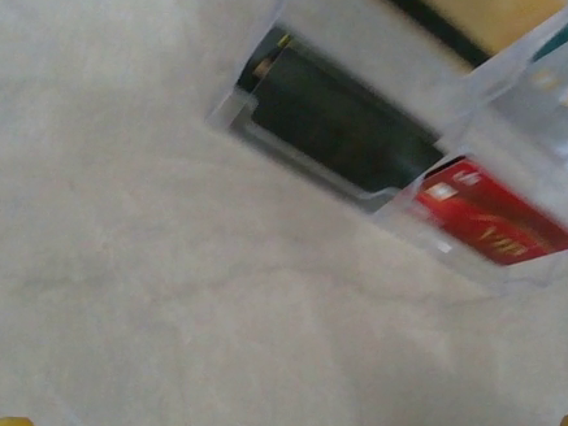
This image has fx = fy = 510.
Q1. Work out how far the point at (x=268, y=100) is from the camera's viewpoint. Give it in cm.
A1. About 21.5 cm.

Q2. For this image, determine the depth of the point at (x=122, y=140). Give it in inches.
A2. About 8.8 in.

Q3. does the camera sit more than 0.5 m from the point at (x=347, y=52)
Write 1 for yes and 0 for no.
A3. 0

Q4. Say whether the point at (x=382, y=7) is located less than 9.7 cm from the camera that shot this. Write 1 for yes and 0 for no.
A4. 0

